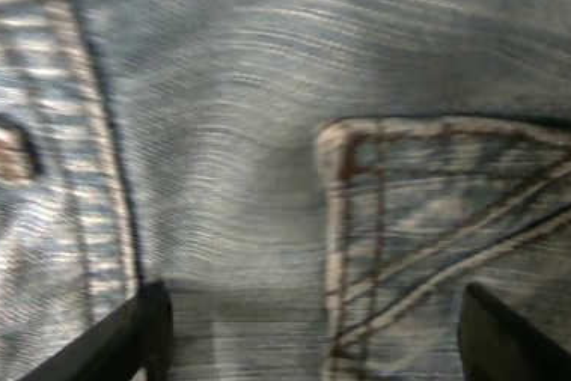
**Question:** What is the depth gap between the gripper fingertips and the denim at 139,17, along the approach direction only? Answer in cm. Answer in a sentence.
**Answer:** I'd say 2.0 cm.

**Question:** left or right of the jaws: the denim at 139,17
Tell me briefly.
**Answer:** Hmm, left.

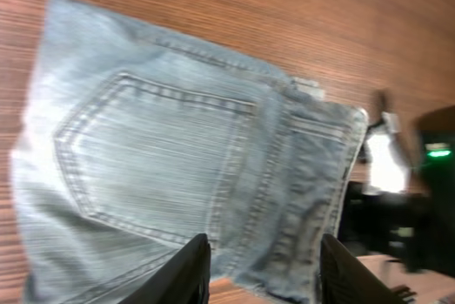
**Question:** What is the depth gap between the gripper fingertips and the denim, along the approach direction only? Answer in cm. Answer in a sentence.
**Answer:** I'd say 17.0 cm.

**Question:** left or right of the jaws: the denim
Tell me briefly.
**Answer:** Hmm, left.

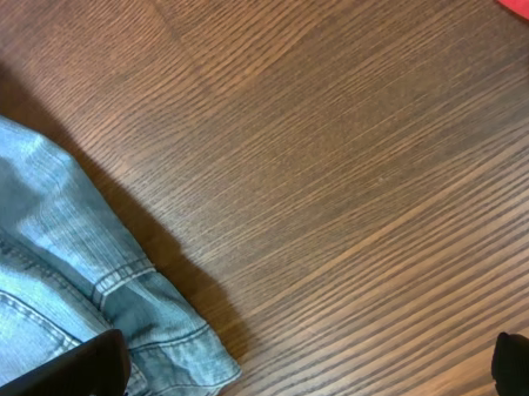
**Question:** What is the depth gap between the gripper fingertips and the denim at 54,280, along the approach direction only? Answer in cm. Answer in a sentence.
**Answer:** I'd say 12.1 cm.

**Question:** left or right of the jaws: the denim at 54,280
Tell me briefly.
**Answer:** Hmm, left.

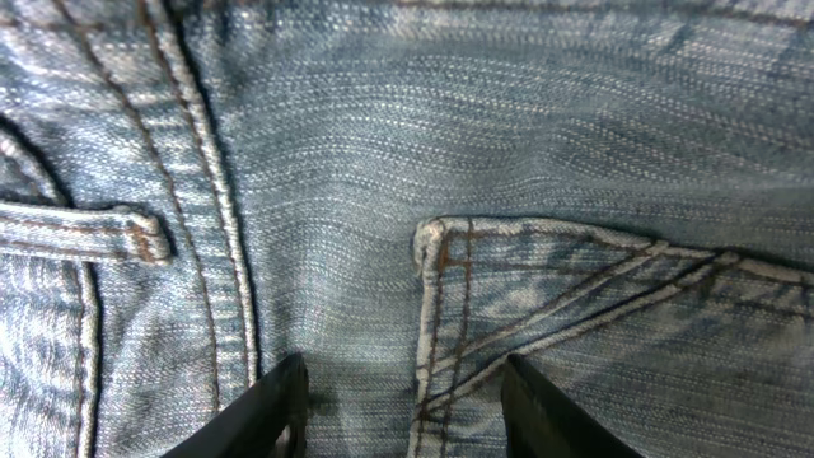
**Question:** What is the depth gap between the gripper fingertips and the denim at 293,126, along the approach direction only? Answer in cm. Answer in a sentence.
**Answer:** I'd say 1.0 cm.

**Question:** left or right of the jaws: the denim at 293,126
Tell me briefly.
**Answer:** Hmm, left.

